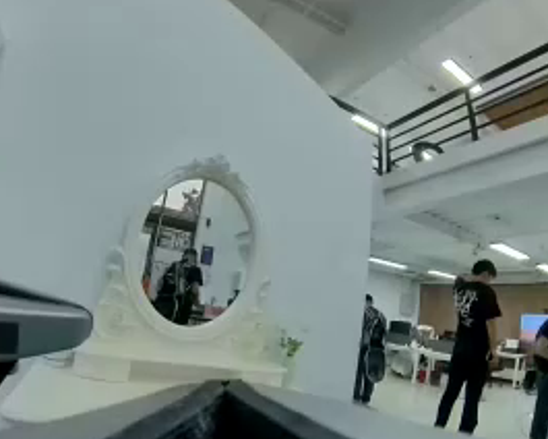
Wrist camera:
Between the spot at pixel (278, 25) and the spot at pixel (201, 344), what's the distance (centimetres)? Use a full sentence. Measured in 3D, the distance from the spot at pixel (278, 25) to the spot at pixel (201, 344) is 577.8 centimetres.
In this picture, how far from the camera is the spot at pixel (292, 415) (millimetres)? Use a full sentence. The camera is separated from the spot at pixel (292, 415) by 83 millimetres.
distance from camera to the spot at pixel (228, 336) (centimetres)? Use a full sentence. In camera coordinates, the spot at pixel (228, 336) has a depth of 113.4 centimetres.
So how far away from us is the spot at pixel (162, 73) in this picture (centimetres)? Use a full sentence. The spot at pixel (162, 73) lies at roughly 117.6 centimetres from the camera.
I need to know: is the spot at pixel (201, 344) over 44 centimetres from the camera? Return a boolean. true
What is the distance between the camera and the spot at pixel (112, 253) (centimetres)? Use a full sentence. Seen from the camera, the spot at pixel (112, 253) lies at a depth of 97.5 centimetres.
